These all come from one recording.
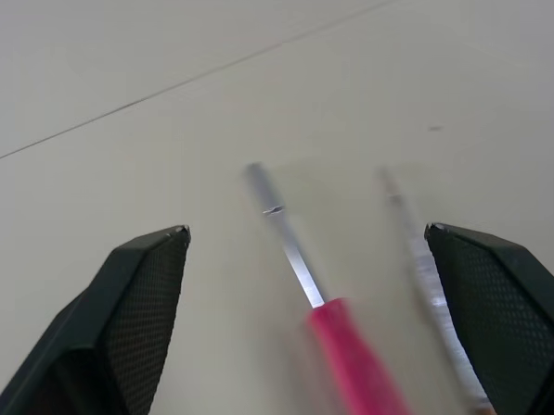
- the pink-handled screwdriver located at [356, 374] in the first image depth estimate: 14.6 cm
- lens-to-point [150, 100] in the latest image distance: 24.9 cm
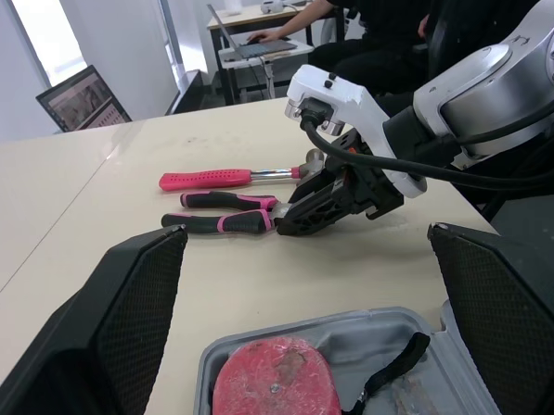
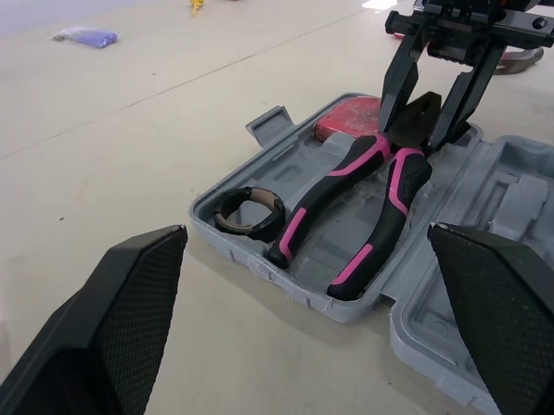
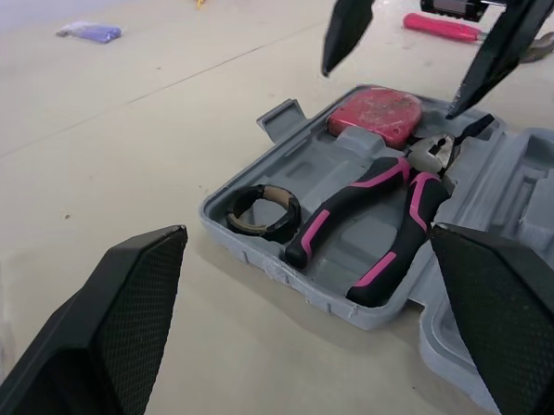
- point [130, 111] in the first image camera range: 24.6 cm
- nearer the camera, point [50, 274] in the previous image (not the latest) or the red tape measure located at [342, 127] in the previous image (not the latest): point [50, 274] in the previous image (not the latest)
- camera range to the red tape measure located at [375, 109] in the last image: 27.9 cm
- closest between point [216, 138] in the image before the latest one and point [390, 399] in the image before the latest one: point [390, 399] in the image before the latest one
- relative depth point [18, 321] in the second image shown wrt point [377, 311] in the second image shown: 5.8 cm
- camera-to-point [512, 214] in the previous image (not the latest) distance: 20.6 cm
